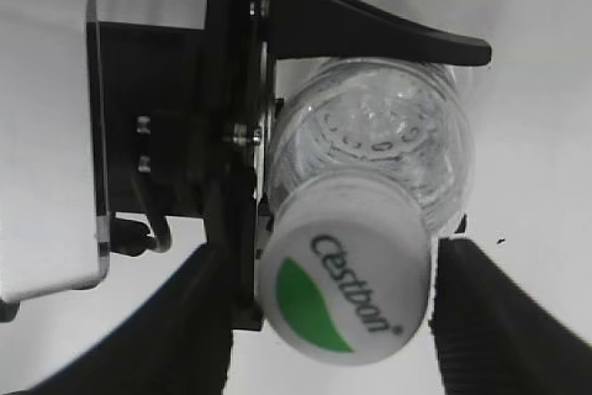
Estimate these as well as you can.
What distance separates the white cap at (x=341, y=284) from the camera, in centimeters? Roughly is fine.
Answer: About 10 centimeters.
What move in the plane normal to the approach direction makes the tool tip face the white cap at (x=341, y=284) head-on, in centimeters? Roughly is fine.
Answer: Right: 0 centimeters; up: 1 centimeter.
